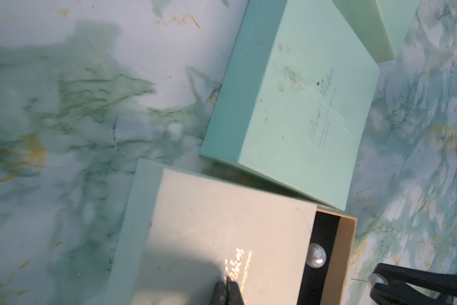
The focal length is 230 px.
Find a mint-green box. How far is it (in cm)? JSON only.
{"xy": [293, 102], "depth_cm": 11.0}
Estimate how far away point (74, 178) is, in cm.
9.3
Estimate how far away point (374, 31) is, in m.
0.155
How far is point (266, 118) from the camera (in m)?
0.101
